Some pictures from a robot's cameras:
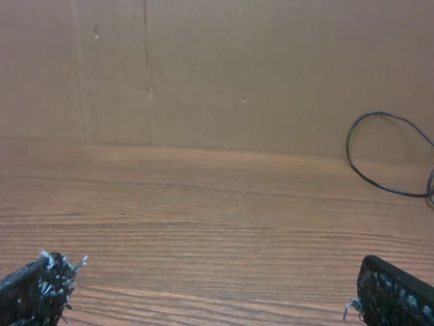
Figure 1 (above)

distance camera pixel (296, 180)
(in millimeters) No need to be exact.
Roughly 525 millimetres.

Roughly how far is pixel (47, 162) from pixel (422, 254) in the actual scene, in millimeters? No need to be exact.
Roughly 625 millimetres.

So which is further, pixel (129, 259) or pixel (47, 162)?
Pixel (47, 162).

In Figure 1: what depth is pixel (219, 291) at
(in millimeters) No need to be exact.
Roughly 307 millimetres.

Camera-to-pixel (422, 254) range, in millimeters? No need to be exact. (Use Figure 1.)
Roughly 367 millimetres.

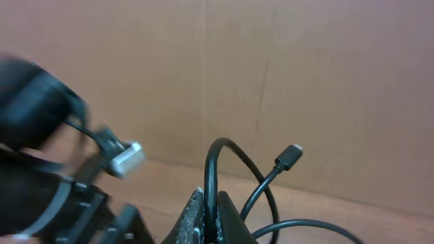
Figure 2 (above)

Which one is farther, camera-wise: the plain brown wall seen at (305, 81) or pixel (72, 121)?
The plain brown wall seen at (305, 81).

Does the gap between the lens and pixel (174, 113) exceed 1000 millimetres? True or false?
False.

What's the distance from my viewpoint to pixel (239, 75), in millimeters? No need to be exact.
Roughly 478 millimetres.

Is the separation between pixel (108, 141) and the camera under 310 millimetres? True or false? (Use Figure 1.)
False.

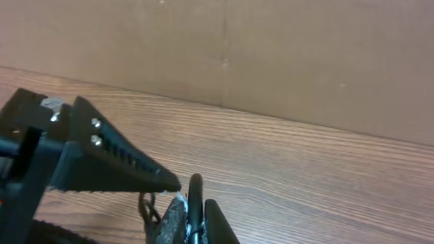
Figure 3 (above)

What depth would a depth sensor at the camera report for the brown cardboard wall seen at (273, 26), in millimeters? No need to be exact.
Roughly 400 millimetres.

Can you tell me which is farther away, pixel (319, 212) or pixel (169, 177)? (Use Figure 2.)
Pixel (169, 177).

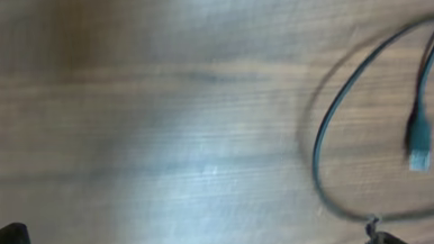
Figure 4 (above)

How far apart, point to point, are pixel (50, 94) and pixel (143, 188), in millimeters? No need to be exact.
Roughly 96 millimetres.

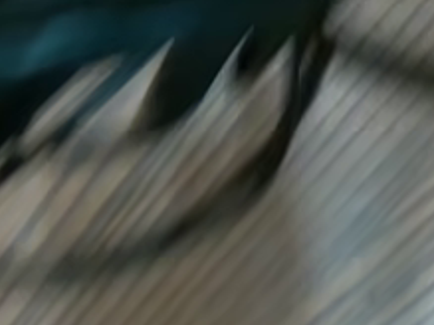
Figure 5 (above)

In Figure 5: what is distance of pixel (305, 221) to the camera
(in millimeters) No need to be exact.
Roughly 287 millimetres.

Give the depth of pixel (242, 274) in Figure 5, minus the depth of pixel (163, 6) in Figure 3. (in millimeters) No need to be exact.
-125 millimetres.

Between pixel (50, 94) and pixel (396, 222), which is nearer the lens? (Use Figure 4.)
Pixel (50, 94).

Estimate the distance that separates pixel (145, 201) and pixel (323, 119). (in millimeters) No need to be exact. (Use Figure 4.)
Roughly 148 millimetres.

